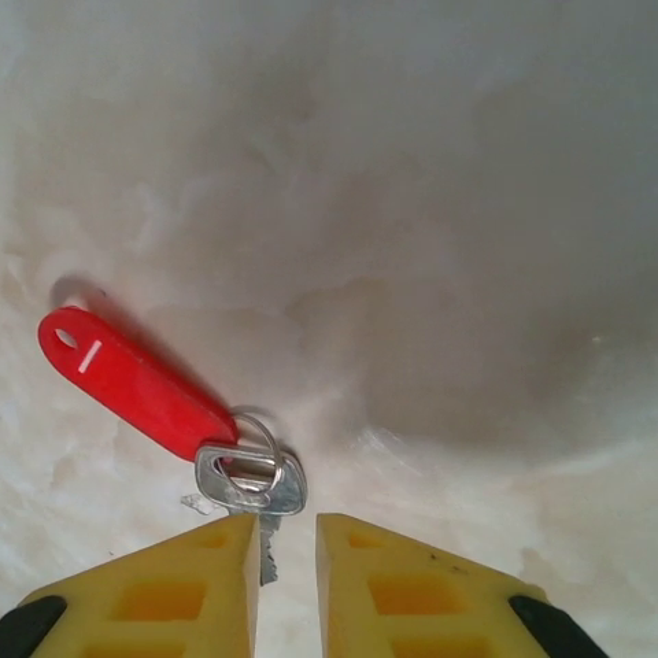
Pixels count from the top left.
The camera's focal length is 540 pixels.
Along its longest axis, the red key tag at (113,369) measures 44 mm.
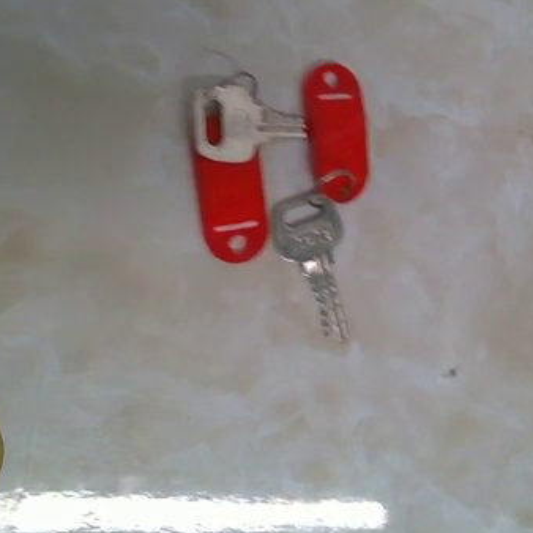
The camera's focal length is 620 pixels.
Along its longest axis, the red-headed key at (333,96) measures 49 mm.
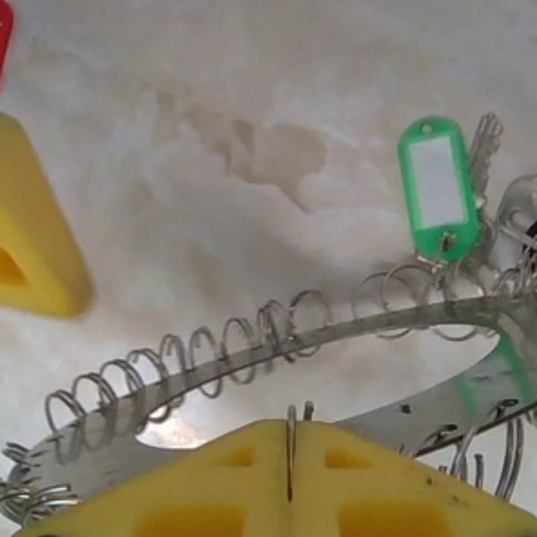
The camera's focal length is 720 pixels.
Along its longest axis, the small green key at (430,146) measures 49 mm.
